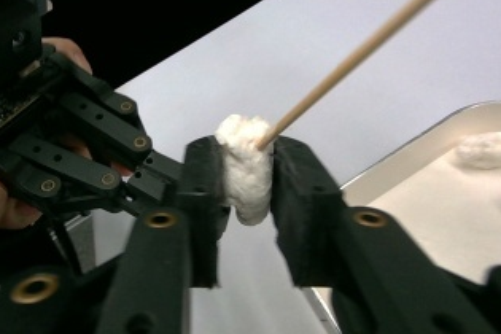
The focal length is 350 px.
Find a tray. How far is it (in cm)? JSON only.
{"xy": [449, 199], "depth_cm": 17.8}
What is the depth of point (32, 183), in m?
0.131
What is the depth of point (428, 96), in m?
0.233
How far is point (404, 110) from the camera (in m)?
0.234
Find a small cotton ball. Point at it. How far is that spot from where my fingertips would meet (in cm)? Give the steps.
Where the fingertips would meet: at (243, 163), depth ≈ 11.2 cm
Small cotton ball: at (482, 150), depth ≈ 17.3 cm
Ahead = object depth - fingertip depth = 17.3 - 11.2 = 6.1 cm
Right of the fingertips ≈ 12.6 cm
Down from the fingertips ≈ -0.3 cm
Straight-line distance = sqrt(ahead^2 + right^2 + down^2) = sqrt(6.1^2 + 12.6^2 + (-0.3)^2) = 14.0 cm
